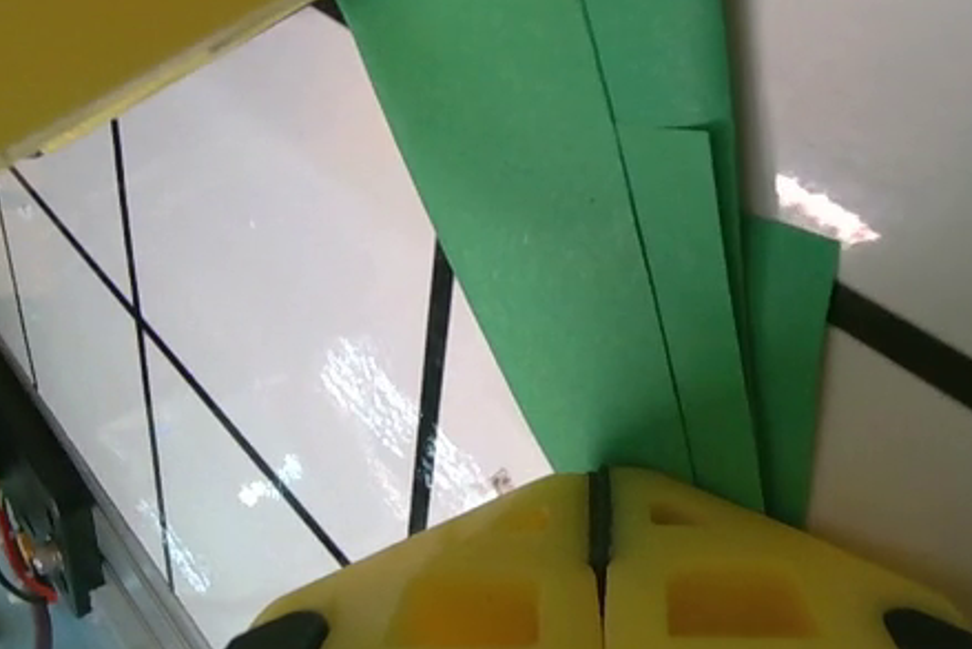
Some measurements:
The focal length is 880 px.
To aim the TCP right at the green paper at pixel 669,160, is that up or down in the image?
Up
